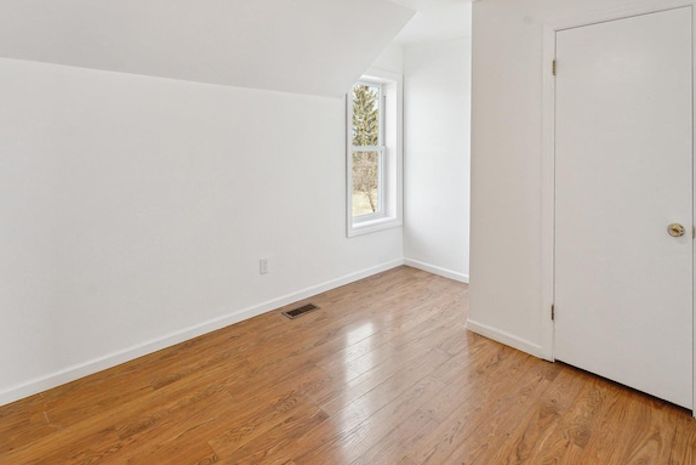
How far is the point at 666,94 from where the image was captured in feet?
6.69

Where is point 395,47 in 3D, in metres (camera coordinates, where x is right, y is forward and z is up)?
(0.50, 4.21, 1.93)

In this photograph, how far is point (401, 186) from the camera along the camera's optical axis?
15.0 feet

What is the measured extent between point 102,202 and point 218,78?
1.14 m

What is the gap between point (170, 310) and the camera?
277cm

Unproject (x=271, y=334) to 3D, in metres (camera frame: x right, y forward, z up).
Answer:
(-0.57, 2.97, -0.75)

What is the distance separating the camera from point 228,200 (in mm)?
3010

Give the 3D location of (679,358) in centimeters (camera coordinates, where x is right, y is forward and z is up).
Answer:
(168, 213, -64)

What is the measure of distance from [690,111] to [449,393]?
1849mm

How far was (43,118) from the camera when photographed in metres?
2.13

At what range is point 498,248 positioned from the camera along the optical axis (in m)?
2.82

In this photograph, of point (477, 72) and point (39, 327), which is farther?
point (477, 72)

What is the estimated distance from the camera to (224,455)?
1800 mm

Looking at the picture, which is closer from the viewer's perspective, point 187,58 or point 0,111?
point 0,111

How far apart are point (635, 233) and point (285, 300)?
2.52 metres

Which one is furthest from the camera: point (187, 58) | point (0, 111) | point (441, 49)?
point (441, 49)

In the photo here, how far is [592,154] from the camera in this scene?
2319 millimetres

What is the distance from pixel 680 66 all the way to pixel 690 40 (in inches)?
4.5

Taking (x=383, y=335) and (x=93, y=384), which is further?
(x=383, y=335)

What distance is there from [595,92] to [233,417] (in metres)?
2.61

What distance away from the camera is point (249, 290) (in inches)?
127

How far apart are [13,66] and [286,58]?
1618 mm

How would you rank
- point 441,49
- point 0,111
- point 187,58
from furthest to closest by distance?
point 441,49
point 187,58
point 0,111
